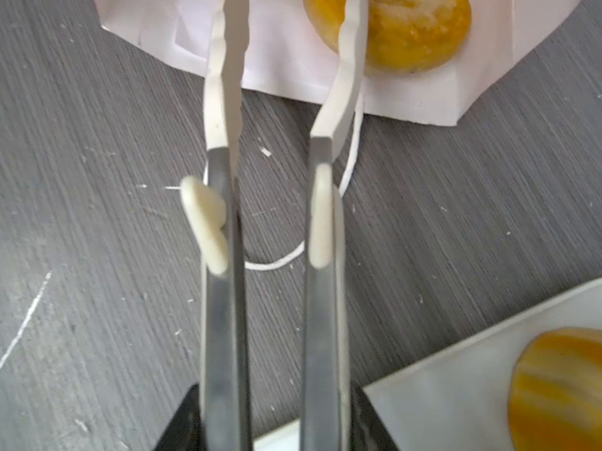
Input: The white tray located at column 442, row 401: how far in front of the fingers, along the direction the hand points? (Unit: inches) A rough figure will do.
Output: Approx. 3 in.
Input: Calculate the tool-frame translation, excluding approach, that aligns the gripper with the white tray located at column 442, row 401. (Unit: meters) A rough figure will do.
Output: Move the gripper 0.09 m to the right and 0.10 m down.
